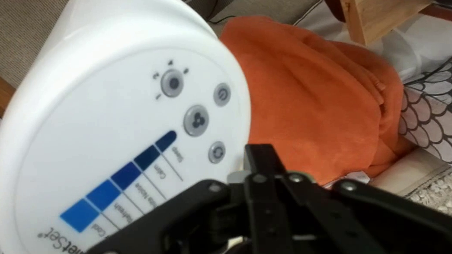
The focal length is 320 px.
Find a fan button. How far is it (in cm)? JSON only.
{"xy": [196, 121], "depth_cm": 15.9}
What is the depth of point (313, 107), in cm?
50.2
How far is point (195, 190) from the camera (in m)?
0.118
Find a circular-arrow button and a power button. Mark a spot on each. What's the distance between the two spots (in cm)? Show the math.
Circular-arrow button: pixel (216, 153), depth ≈ 17.4 cm
Power button: pixel (222, 94), depth ≈ 16.7 cm
Offset across the image ≈ 3.2 cm
Depth offset = 17.4 - 16.7 = 0.7 cm
Distance = sqrt(offset across the image^2 + depth offset^2) = sqrt(3.2^2 + 0.7^2) = 3.3 cm
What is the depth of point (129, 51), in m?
0.132
